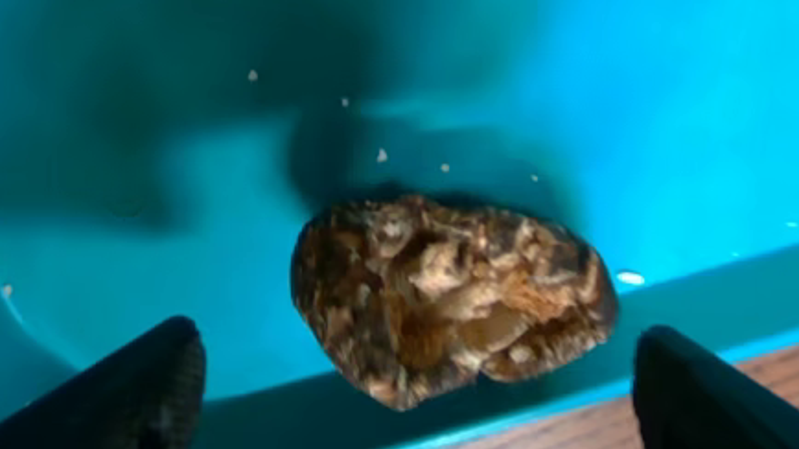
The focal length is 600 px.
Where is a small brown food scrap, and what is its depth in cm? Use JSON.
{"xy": [446, 293], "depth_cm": 9.8}
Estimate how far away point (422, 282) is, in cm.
9.7
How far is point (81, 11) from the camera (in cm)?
9.4
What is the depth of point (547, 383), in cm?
13.0
